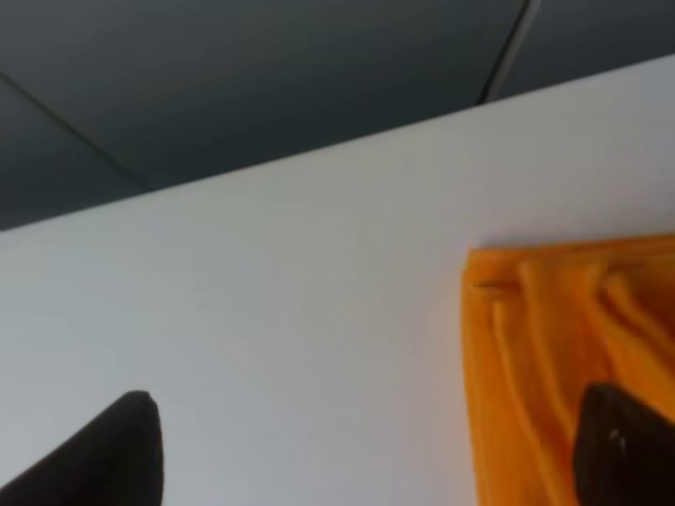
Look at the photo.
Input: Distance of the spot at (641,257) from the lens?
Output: 12.2 inches.
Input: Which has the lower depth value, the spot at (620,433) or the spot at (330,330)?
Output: The spot at (620,433).
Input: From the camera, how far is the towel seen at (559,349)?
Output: 11.5 inches.
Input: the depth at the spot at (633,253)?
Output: 12.4 inches.
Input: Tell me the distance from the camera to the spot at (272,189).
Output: 13.4 inches.
